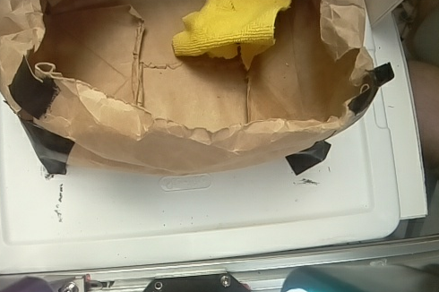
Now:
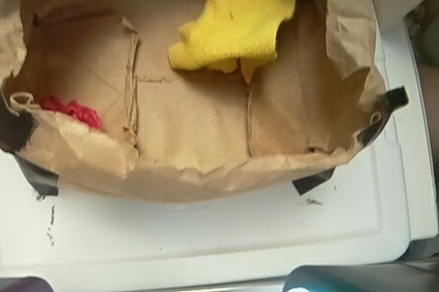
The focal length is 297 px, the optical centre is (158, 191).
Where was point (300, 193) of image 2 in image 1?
[296, 173]
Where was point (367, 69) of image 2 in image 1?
[357, 50]
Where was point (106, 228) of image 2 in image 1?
[112, 206]
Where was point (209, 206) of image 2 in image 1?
[210, 185]
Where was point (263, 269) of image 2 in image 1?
[262, 244]
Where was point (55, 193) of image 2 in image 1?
[64, 172]
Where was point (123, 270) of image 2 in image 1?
[128, 245]
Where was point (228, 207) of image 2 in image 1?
[229, 186]
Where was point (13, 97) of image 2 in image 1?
[38, 65]
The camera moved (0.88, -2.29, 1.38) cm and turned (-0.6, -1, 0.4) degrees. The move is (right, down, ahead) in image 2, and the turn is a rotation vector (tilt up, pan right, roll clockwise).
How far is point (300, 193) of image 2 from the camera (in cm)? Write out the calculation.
Same point in image 1: (296, 173)
Lens distortion: small
Without the rotation = (296, 173) rotated by (0.6, 1, -0.4) degrees = (302, 169)
Disparity in y = 169 − 193 = -24 px
Pixels from centre = 169 − 191 = -22 px
Depth = (focal length × move down − pixels from centre × move ahead) / disparity = (297 × (-2.29) − (-22) × 1.38) / (-24) = (-680.13 − (-30.36)) / (-24) = -649.77 / (-24) = 27.1 cm
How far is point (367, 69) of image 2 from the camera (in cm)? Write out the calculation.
Same point in image 1: (357, 50)
Lens distortion: too large to triangulate
Depth by eye ≈ 16.5 cm
